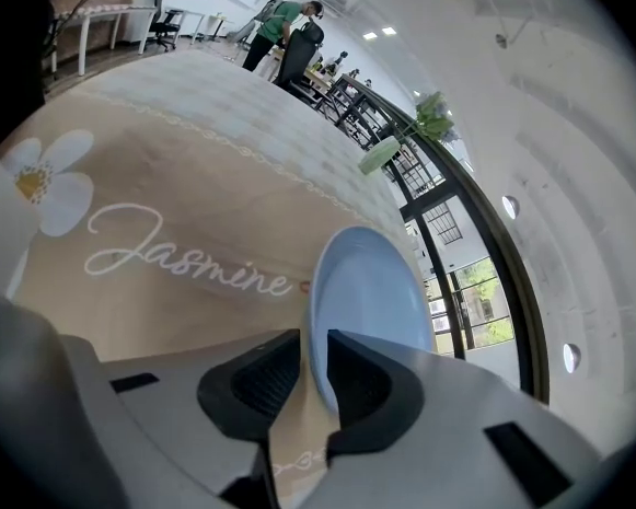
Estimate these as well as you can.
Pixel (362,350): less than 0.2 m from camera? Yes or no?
Yes.
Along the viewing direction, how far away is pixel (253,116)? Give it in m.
Around 0.22 m.
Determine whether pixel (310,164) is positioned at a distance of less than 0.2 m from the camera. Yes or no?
No.
